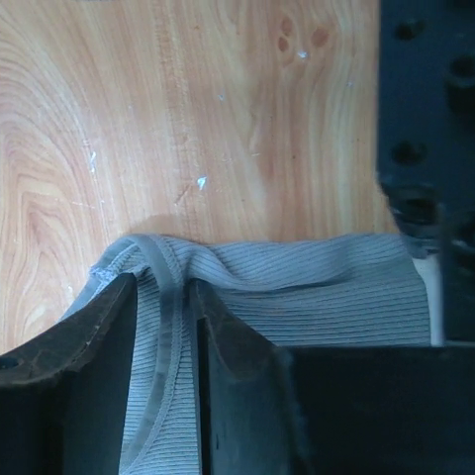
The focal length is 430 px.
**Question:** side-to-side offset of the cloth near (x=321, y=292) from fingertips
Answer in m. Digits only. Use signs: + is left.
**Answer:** -0.054

